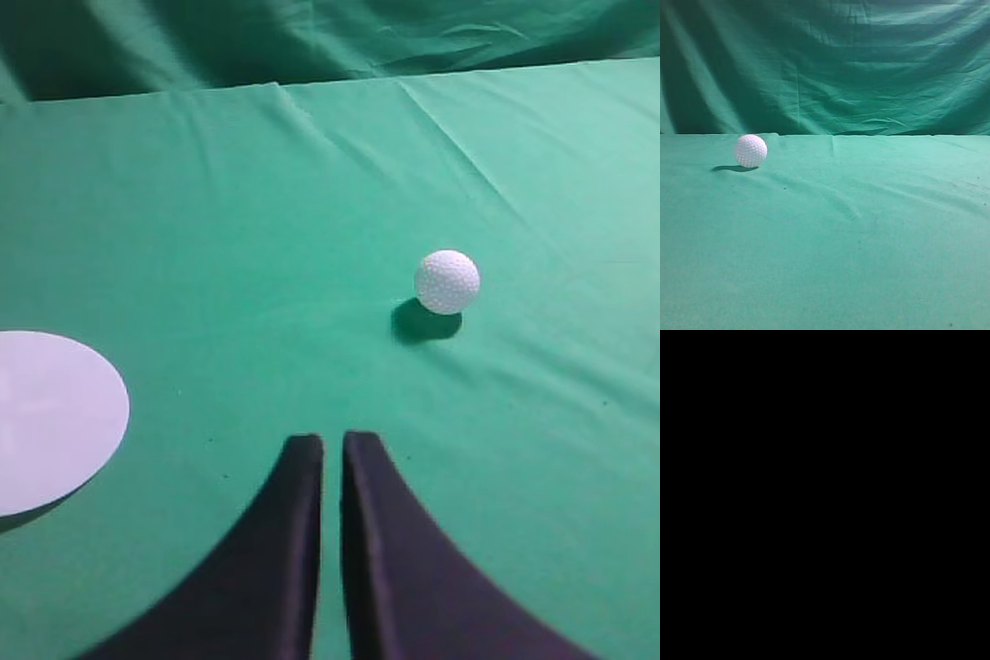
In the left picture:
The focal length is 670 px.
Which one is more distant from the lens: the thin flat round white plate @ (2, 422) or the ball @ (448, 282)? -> The ball sits farther back.
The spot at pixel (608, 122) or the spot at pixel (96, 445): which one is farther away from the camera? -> The spot at pixel (608, 122) is farther.
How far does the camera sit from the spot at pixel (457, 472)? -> Approximately 33.5 cm.
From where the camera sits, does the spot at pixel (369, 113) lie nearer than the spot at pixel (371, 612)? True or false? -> False.
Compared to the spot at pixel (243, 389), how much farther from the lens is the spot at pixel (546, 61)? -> Roughly 42.9 cm.
